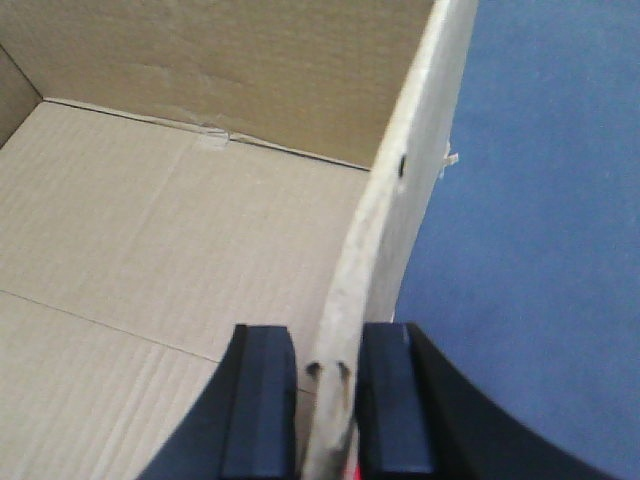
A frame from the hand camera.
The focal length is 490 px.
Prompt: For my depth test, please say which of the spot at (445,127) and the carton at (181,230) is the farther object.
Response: the carton at (181,230)

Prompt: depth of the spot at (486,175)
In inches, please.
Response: 21.0 in

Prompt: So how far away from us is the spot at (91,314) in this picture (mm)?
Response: 295 mm

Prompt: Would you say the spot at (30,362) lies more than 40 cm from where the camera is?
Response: nope

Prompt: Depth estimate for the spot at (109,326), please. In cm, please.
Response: 29.1 cm

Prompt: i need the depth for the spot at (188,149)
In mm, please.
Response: 348 mm

